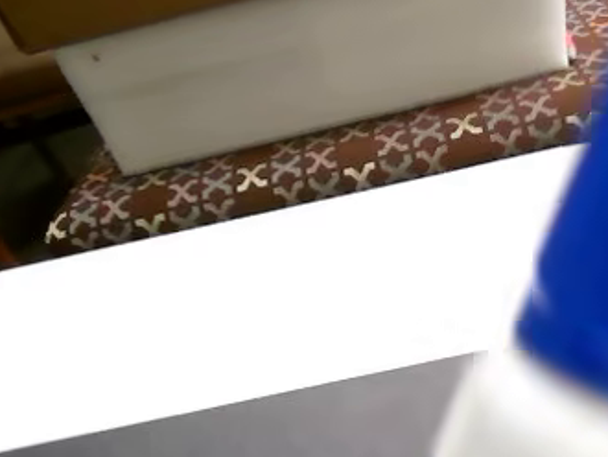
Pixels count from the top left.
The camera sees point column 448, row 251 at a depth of 17.4 cm.
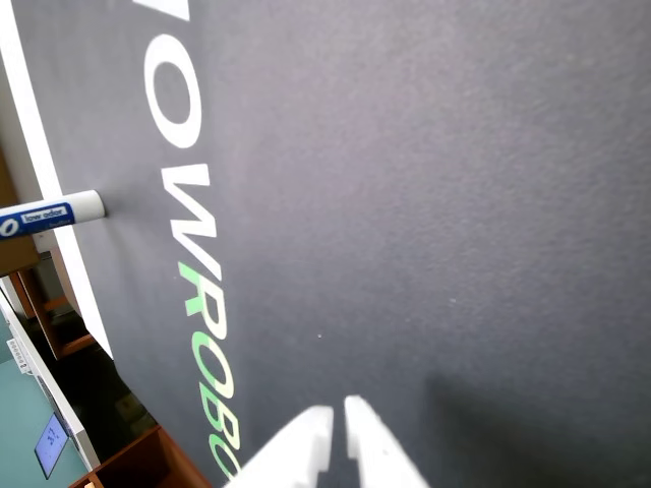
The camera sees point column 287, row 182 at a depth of 10.6 cm.
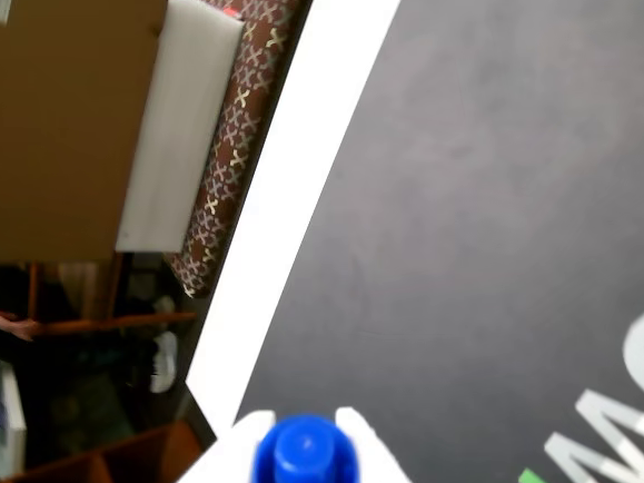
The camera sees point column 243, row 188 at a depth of 63.5 cm.
